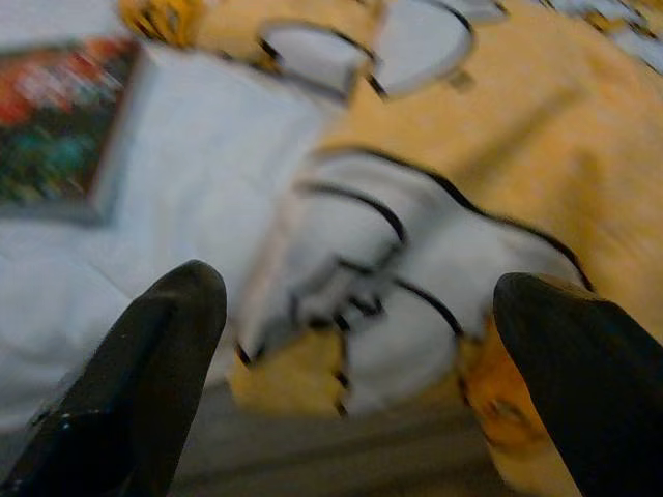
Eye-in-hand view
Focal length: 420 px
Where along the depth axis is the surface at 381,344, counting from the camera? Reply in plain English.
That's 27.2 cm.
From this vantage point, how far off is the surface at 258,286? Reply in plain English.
I'd estimate 25.2 cm.
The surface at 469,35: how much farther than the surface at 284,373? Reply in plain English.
My estimate is 4.2 cm.
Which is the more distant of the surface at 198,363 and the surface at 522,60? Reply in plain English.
The surface at 522,60 is more distant.
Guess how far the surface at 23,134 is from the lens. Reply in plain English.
It's 29.7 cm away.
